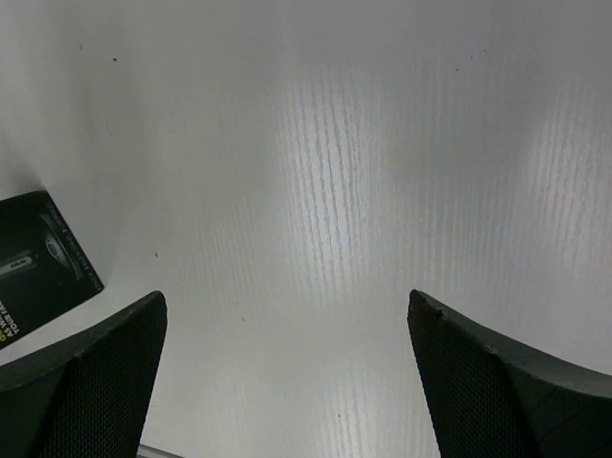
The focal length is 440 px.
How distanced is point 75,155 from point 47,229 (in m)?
0.064

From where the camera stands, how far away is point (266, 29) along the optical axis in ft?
0.788

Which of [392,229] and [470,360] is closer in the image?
[470,360]

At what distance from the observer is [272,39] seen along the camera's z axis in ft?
0.790

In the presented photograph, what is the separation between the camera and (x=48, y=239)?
0.333m

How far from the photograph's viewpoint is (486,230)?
23.1cm

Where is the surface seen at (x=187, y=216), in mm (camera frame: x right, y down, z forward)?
(-83, -9, 302)

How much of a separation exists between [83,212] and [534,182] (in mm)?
314

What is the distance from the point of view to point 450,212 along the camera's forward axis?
236mm

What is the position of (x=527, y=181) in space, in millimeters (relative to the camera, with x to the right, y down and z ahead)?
(108, -23, 217)

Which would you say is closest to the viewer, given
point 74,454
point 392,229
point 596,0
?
point 74,454

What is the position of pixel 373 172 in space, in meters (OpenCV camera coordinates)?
(0.037, -0.031, 0.244)

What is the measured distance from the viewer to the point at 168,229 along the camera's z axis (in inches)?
12.29

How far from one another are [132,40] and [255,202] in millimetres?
129

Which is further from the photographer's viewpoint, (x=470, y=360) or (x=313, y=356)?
(x=313, y=356)

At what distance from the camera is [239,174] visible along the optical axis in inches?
10.84

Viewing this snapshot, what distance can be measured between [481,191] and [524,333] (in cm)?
8.4

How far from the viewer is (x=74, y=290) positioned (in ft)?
1.101

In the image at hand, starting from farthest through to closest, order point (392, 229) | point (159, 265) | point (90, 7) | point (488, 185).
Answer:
1. point (159, 265)
2. point (90, 7)
3. point (392, 229)
4. point (488, 185)

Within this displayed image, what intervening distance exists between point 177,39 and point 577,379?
0.264 metres

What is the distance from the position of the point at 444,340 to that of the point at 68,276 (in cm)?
31.4

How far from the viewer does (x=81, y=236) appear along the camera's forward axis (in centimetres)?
34.9

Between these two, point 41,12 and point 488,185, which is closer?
point 488,185
